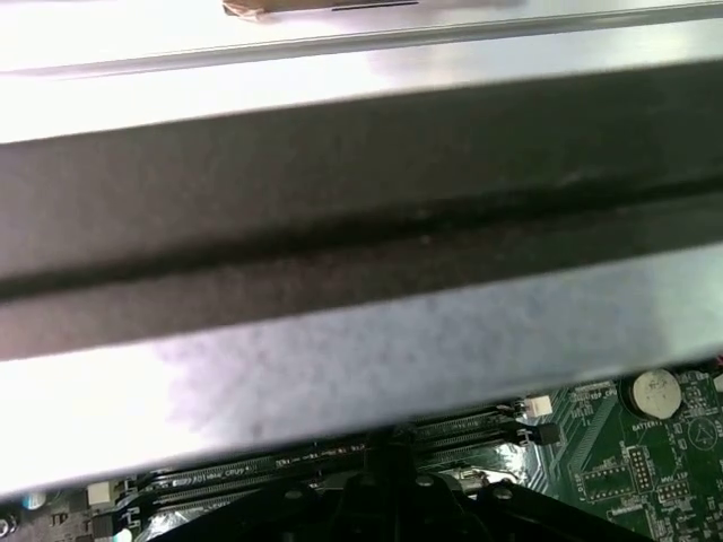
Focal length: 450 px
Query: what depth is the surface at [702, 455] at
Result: 7.0 inches
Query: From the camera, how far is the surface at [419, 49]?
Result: 8.7 inches
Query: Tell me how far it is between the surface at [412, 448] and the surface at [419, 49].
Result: 7.3 inches
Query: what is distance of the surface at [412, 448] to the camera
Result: 6.4 inches
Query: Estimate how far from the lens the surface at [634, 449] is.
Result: 6.9 inches
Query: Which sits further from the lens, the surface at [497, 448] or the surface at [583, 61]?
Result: the surface at [583, 61]
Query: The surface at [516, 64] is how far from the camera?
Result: 8.8 inches
